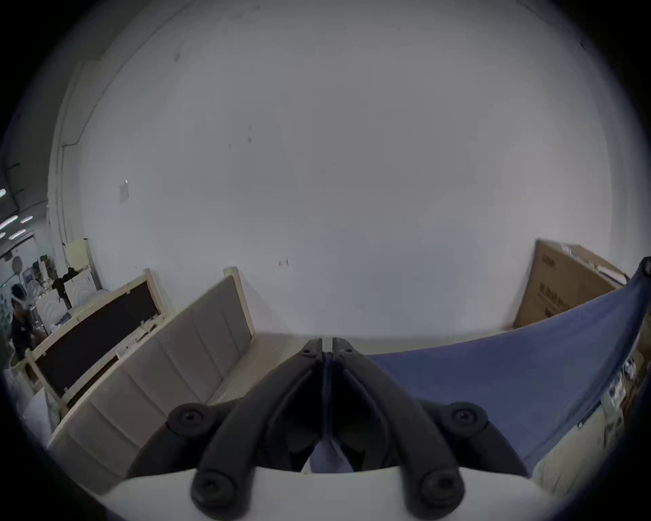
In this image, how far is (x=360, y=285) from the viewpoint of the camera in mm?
824

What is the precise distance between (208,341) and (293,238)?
0.567 metres

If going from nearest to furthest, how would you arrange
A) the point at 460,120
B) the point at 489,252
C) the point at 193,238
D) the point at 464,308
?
the point at 460,120 → the point at 489,252 → the point at 464,308 → the point at 193,238

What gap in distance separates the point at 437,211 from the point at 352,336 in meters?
0.694

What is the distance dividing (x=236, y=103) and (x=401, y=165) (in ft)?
2.488

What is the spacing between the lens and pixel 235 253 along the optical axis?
0.885 metres

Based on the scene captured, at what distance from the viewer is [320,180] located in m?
0.697

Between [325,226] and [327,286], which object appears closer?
[325,226]

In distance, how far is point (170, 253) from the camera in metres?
0.992

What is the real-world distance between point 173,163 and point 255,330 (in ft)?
3.520

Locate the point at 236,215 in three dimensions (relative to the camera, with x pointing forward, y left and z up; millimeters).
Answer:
(811, 410, 213)

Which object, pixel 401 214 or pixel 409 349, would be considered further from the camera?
pixel 409 349

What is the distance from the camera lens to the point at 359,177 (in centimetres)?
66.8

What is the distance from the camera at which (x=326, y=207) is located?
2.404 ft

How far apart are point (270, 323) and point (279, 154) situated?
33.13 inches

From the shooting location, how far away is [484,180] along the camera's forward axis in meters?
0.563

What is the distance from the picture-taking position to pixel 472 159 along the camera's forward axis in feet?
1.788

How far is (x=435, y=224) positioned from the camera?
2.215 ft

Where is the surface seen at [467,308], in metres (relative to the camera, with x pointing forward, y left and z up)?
(0.768, -0.695, -0.231)

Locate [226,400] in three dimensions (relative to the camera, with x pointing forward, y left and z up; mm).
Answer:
(572, 396, -554)

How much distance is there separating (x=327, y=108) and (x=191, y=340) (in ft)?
3.318

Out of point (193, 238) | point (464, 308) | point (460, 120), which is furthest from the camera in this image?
point (193, 238)

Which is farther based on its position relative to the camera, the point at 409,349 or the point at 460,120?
the point at 409,349
